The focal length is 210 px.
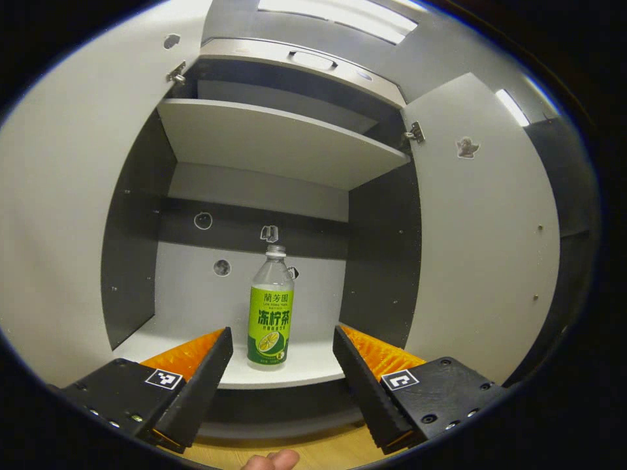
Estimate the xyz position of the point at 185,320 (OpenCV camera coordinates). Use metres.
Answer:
(-0.284, 0.222, 0.370)

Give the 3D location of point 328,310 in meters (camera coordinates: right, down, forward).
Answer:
(0.045, 0.226, 0.522)

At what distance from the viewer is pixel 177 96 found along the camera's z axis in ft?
0.728

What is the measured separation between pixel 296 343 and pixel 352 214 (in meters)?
0.385

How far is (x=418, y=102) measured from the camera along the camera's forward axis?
12.39 inches

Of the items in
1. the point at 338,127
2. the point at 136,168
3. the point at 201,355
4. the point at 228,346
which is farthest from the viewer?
the point at 338,127

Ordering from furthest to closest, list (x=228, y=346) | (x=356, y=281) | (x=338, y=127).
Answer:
(x=356, y=281), (x=338, y=127), (x=228, y=346)

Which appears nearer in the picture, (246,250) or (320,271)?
(246,250)

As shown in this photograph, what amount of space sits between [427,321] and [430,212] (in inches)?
7.96

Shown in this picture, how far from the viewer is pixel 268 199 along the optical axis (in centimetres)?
47.8

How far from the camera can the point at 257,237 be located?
458mm

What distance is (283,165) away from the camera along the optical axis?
0.442 meters

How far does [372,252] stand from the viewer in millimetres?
460

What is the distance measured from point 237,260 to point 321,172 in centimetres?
30.1

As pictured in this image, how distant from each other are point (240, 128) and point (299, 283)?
1.322 ft

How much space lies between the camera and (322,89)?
0.340m

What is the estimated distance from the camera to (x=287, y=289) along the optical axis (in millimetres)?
252

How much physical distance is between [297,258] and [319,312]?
0.571ft

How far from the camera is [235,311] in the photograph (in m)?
0.423

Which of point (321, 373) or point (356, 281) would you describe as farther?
point (356, 281)

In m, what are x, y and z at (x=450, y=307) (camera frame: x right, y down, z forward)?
(0.208, 0.118, 0.244)

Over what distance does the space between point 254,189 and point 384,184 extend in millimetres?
302

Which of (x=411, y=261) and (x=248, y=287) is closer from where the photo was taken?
(x=411, y=261)
